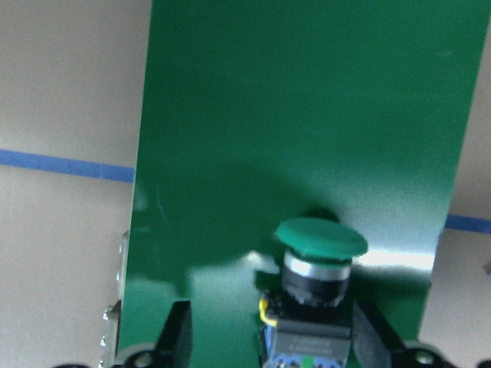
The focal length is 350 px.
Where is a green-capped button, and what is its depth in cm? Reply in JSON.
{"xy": [316, 238], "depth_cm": 15.5}
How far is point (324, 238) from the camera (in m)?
0.155
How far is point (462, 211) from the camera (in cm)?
24.8
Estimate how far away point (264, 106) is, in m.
0.159
